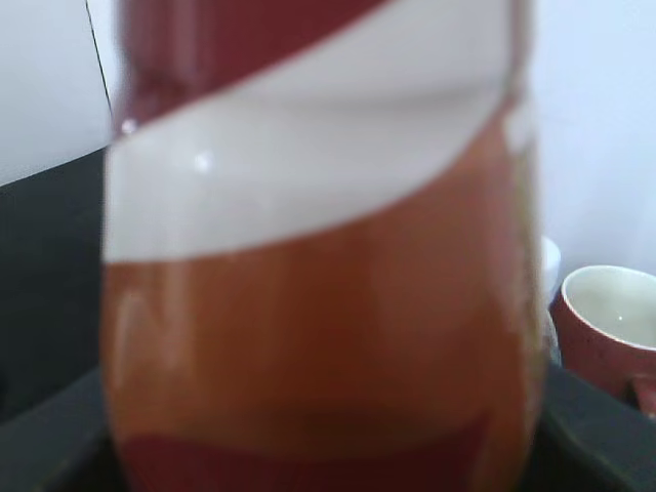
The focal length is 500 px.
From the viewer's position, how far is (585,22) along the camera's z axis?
0.387m

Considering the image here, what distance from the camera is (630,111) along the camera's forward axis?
0.394 m

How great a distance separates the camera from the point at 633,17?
37.0 cm

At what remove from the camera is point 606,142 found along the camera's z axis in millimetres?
414

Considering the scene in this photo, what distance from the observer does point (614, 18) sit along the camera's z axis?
37.7cm
